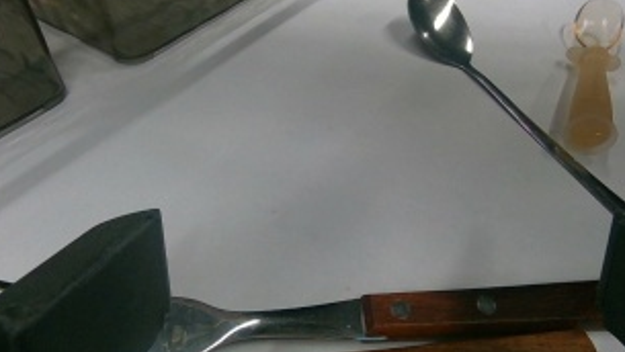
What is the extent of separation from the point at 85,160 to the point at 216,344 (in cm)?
9.3

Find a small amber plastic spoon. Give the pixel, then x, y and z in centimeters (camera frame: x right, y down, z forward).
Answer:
(589, 93), at (12.8, -3.9, 19.9)

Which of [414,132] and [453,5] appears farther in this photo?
[453,5]

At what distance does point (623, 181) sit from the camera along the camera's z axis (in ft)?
0.598

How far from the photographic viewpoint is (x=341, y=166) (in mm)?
179

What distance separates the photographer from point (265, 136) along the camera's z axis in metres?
0.189

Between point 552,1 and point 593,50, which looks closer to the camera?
point 593,50

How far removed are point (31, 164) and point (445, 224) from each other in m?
0.156

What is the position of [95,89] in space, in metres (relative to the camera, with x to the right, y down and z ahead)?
(-0.095, -0.038, 0.204)

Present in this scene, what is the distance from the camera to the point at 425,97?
8.40 inches

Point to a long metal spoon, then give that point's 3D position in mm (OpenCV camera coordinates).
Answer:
[480, 76], at (87, -51, 226)

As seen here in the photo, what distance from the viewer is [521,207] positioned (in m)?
0.170

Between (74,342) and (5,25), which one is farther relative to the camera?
(5,25)

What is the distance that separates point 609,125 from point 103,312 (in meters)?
0.199

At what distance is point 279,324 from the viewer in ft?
0.427

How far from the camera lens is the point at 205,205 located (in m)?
0.163

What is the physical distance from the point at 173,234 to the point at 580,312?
0.133m

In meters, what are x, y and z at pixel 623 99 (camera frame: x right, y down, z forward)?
(0.163, -0.040, 0.223)

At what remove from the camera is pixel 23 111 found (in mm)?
185

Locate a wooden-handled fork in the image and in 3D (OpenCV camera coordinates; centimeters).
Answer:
(480, 308), at (5.0, 3.9, 12.8)
